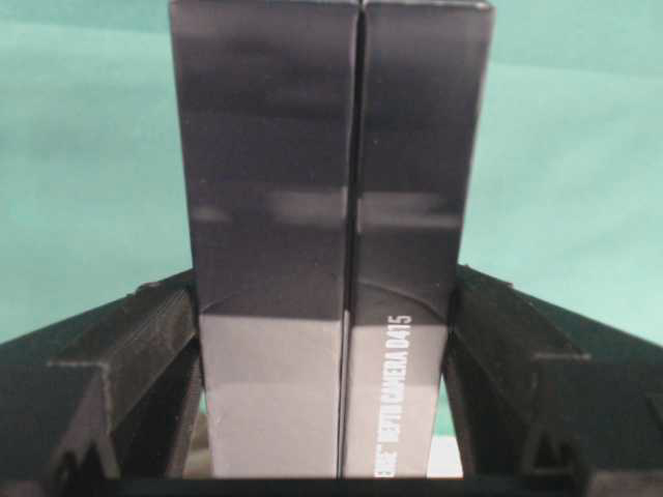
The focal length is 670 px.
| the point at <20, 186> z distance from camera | 387 millimeters |
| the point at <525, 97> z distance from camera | 362 millimeters |
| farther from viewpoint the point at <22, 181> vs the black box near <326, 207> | the point at <22, 181> |
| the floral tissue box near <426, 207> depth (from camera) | not found |
